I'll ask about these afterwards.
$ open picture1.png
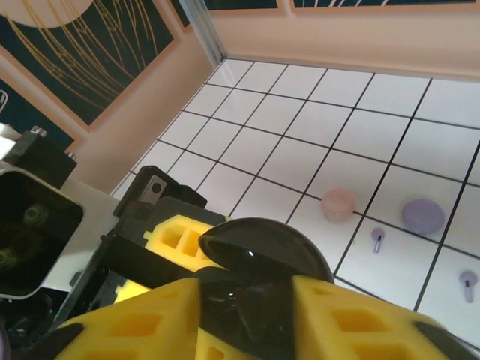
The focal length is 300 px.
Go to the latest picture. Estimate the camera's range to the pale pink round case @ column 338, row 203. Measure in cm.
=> 44.2 centimetres
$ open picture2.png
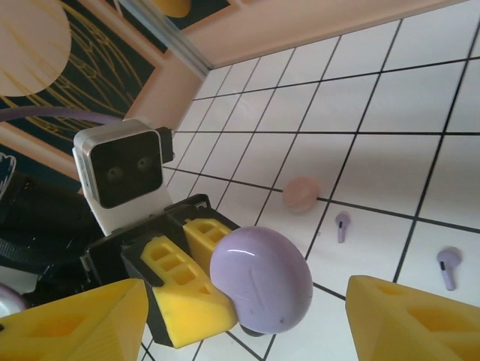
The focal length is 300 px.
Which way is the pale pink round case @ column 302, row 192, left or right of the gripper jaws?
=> Right
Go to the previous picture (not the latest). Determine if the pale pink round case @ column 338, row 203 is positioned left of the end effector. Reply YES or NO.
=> NO
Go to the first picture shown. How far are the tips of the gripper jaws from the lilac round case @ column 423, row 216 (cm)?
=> 38.6 centimetres
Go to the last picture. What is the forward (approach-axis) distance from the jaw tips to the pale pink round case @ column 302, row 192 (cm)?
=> 26.9 centimetres
